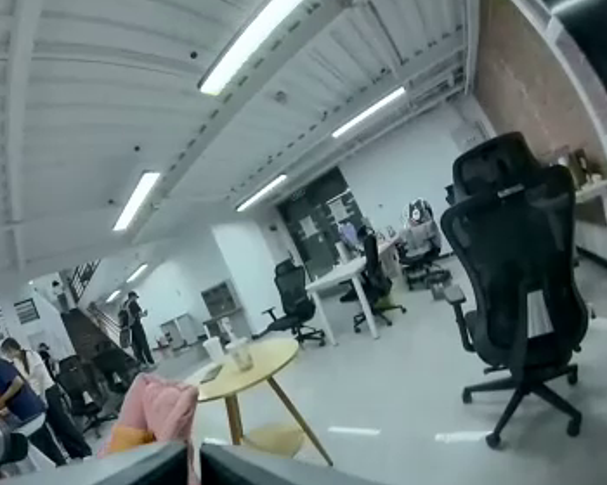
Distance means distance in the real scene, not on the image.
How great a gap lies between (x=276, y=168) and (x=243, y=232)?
1.279 meters

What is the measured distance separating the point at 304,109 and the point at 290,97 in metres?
0.472

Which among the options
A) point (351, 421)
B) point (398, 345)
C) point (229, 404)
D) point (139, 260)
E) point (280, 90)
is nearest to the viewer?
point (229, 404)

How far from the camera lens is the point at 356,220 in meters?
5.232

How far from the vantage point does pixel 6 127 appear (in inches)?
42.70

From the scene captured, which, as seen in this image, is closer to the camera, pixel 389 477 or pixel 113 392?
pixel 389 477

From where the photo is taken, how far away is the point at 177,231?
432.3 centimetres

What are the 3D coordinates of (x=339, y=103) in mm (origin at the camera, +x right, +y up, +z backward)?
(615, 2072, -4144)

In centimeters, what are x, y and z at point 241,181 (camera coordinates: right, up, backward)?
(-108.3, 117.6, -498.6)

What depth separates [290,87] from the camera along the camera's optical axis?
3186mm

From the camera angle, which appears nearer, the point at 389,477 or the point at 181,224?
the point at 389,477

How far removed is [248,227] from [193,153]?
2068 mm

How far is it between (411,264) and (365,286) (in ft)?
4.544

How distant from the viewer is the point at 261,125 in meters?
3.614

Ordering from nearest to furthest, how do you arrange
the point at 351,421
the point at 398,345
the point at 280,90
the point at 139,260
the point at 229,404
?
the point at 229,404, the point at 351,421, the point at 398,345, the point at 280,90, the point at 139,260

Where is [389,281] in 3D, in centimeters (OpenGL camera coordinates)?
(100.8, -41.7, -322.0)

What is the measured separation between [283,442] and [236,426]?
27.8 centimetres

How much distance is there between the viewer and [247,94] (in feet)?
8.527

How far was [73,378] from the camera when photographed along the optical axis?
6.355 ft

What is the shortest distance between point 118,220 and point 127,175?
0.567 meters

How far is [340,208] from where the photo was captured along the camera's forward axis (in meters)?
5.281

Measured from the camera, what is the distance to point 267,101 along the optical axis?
3199 millimetres

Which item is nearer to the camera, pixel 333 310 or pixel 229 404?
pixel 229 404
